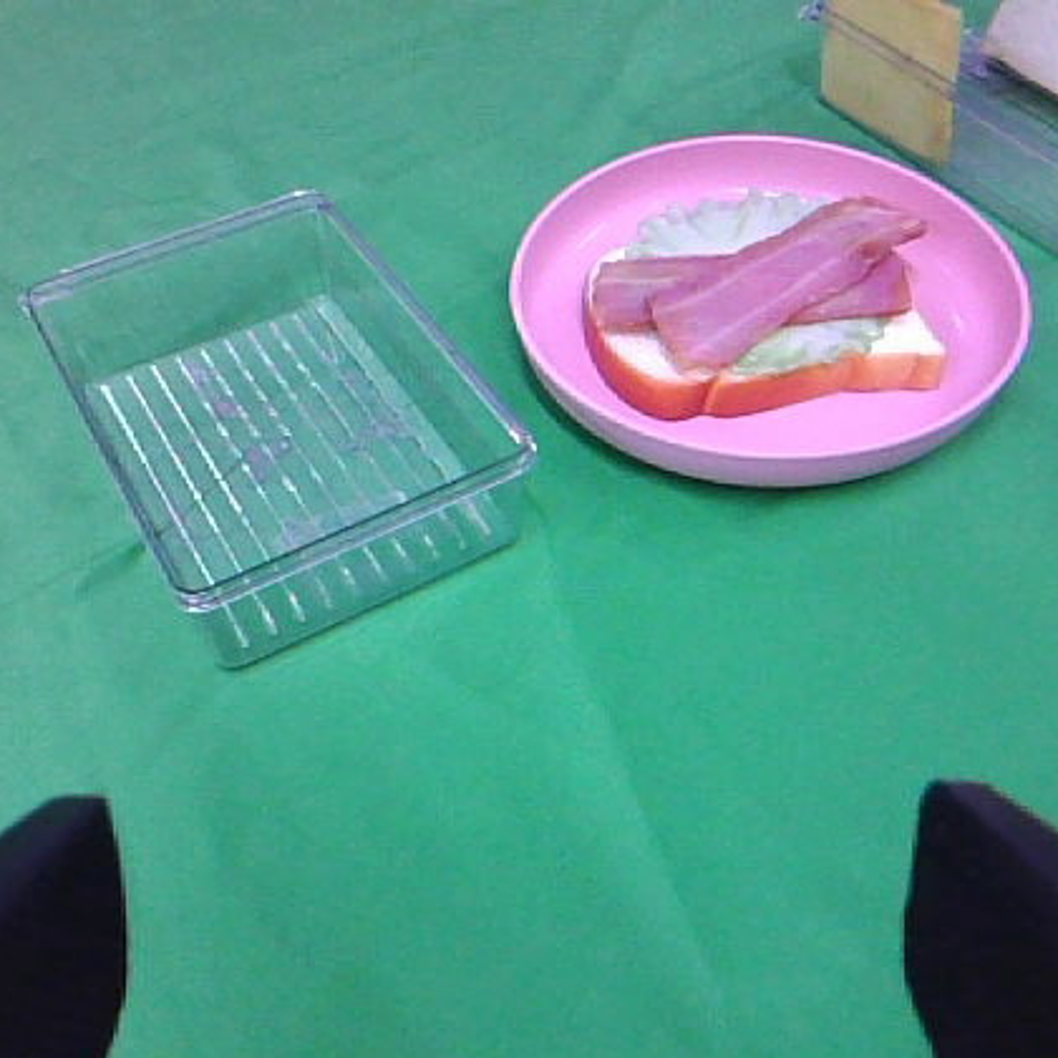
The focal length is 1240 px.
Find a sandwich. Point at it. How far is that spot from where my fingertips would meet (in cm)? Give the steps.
Where the fingertips would meet: at (510, 876), depth ≈ 12.1 cm
Sandwich: at (749, 303), depth ≈ 50.7 cm
Ahead = object depth - fingertip depth = 50.7 - 12.1 = 38.6 cm
Right of the fingertips ≈ 9.7 cm
Down from the fingertips ≈ -13.2 cm
Total distance = √(ahead² + right² + down²) = √(38.6² + 9.7² + (-13.2)²) = 41.9 cm
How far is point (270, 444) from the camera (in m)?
0.506
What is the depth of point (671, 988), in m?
0.359
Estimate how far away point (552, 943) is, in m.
0.368
